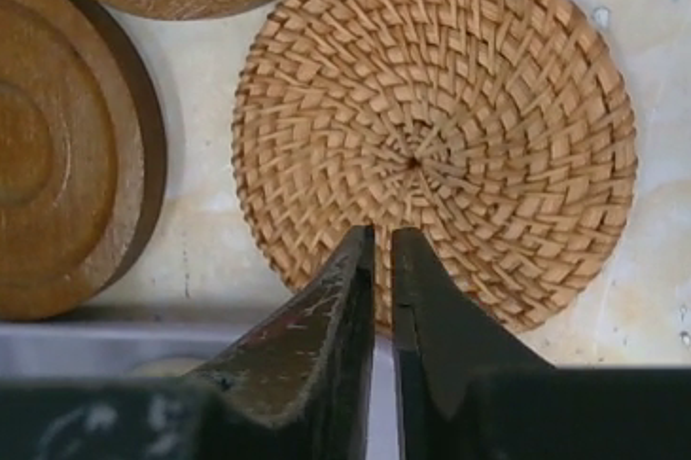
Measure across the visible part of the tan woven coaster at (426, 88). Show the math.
Actual size ≈ 10.5 cm
Edges: (235, 121), (632, 144)
Size in the image = √((632 - 235)² + (144 - 121)²) = 398 px
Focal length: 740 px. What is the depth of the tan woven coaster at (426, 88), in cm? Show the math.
Depth = focal length × actual size / size in the image = 740 × 10.5 / 398 = 19.5 cm
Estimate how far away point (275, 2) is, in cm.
19.9
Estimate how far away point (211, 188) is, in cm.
21.5
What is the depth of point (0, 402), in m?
0.03
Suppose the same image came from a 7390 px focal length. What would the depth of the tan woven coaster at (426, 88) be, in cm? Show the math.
Depth = focal length × actual size / size in the image = 7390 × 10.5 / 398 = 195.0 cm
